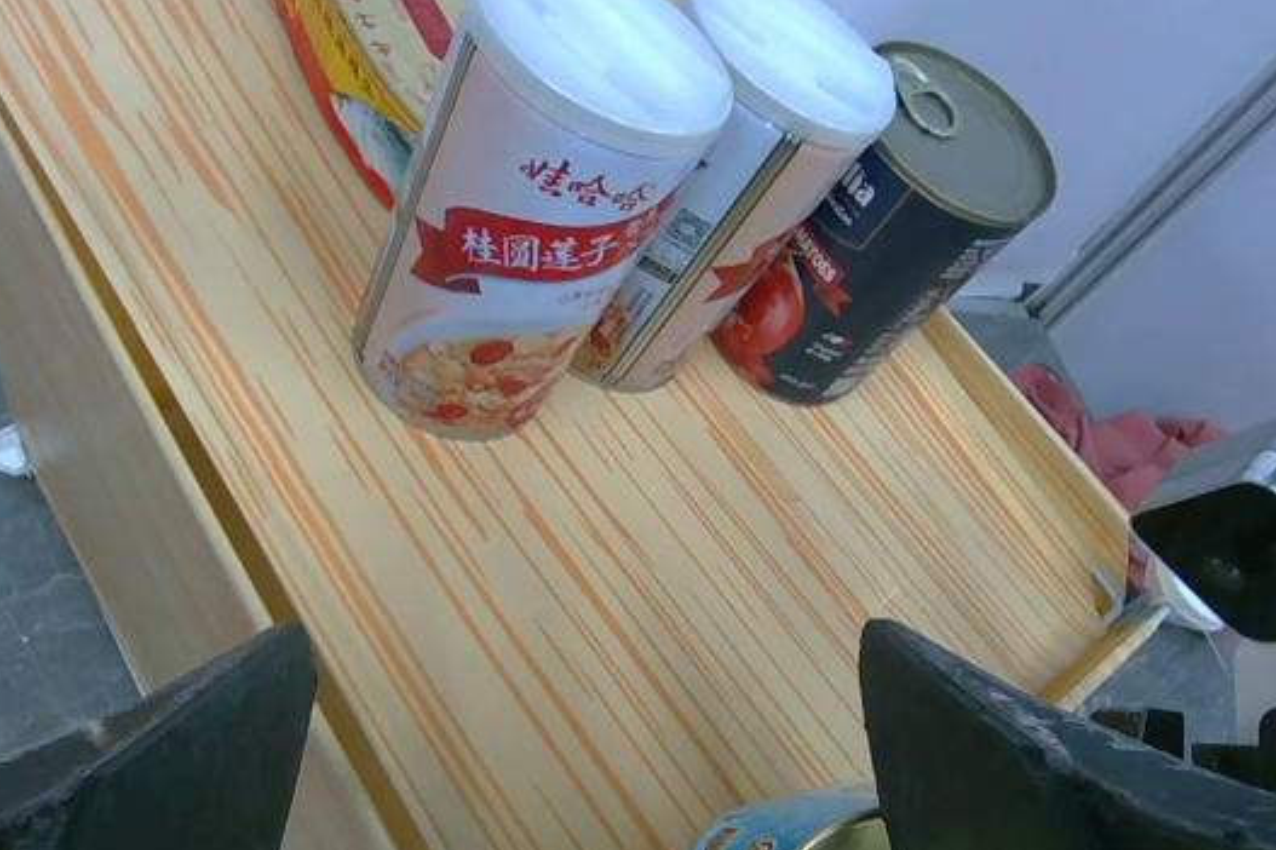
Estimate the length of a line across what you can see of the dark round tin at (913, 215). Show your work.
Real span ≈ 12.3 cm
Endpoints: (809, 402), (989, 79)
Span in pixels = sqrt((989 - 809)^2 + (402 - 79)^2) = 370 px
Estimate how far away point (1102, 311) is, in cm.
95.5
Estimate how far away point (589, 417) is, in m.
0.32
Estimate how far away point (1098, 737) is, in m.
0.10
